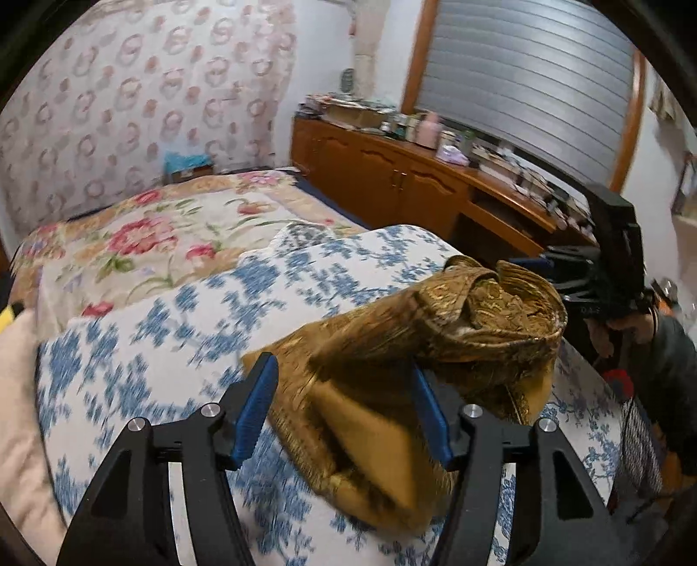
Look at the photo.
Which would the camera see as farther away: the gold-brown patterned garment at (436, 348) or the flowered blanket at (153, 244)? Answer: the flowered blanket
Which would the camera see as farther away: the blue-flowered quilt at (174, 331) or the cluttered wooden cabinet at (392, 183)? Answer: the cluttered wooden cabinet
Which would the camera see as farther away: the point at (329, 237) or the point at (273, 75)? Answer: the point at (273, 75)
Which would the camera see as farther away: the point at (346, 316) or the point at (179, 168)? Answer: the point at (179, 168)
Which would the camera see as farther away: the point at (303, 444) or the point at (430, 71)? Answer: the point at (430, 71)
